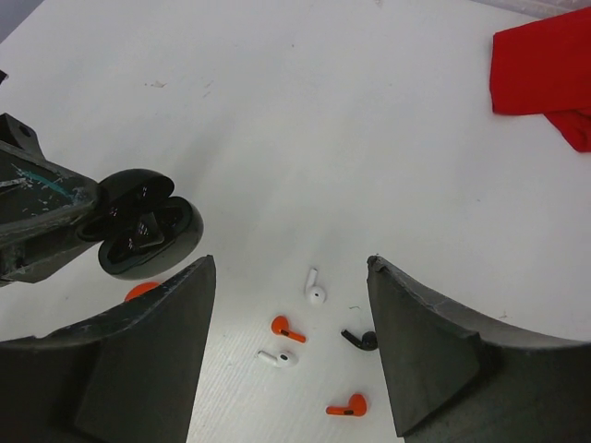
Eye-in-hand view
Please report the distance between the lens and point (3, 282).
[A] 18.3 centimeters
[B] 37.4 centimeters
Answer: [A] 18.3 centimeters
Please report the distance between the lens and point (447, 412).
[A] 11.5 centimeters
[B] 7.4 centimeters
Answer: [B] 7.4 centimeters
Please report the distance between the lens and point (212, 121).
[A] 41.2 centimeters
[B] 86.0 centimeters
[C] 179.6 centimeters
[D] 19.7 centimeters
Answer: [A] 41.2 centimeters
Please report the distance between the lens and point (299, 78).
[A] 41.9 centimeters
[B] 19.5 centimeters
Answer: [A] 41.9 centimeters
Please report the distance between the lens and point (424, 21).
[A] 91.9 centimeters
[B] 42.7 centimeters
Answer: [B] 42.7 centimeters
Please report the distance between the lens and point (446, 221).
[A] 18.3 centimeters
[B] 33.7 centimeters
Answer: [B] 33.7 centimeters
